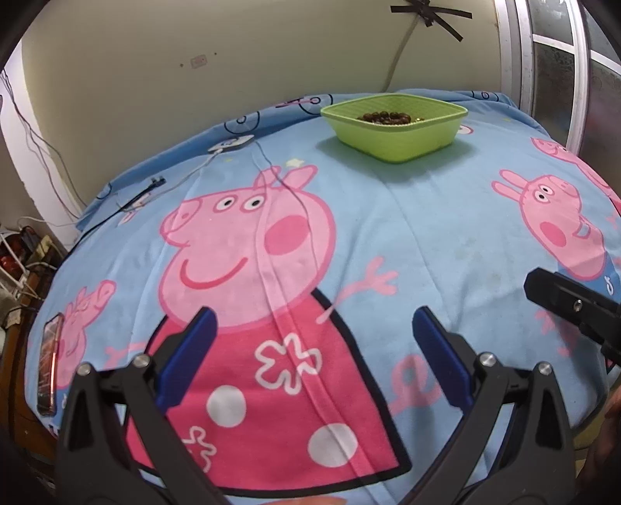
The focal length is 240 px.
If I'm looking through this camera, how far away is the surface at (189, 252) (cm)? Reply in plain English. Seen from the camera, the surface at (189, 252) lies at a depth of 22.5 centimeters.
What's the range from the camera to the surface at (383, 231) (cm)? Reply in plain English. The distance from the camera to the surface at (383, 231) is 18.8 centimeters.
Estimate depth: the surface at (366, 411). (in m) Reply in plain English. The range from the camera to the surface at (366, 411) is 0.103 meters.
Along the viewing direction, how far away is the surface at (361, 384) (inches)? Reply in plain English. The surface at (361, 384) lies at roughly 4.5 inches from the camera.
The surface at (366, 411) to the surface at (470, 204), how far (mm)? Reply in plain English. The segment joining the surface at (366, 411) and the surface at (470, 204) has a length of 196 millimeters.
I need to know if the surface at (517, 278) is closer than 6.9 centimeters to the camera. No.
